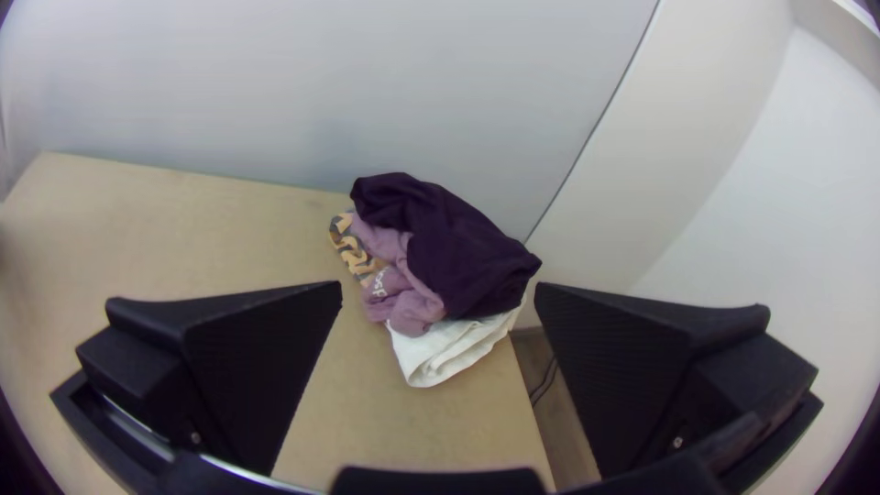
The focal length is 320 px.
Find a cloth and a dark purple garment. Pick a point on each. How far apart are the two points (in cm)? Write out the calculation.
Cloth: pixel (401, 302), depth ~ 36.7 cm
Dark purple garment: pixel (475, 265), depth ~ 34.5 cm
Gap in the image plane ~ 9.8 cm
Depth gap = 36.7 - 34.5 = 2.2 cm
Distance = sqrt(gap in the image plane**2 + depth gap**2) = sqrt(9.8**2 + 2.2**2) = 10.0 cm
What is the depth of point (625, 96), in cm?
64.1
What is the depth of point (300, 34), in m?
0.42
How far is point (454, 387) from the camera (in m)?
0.37
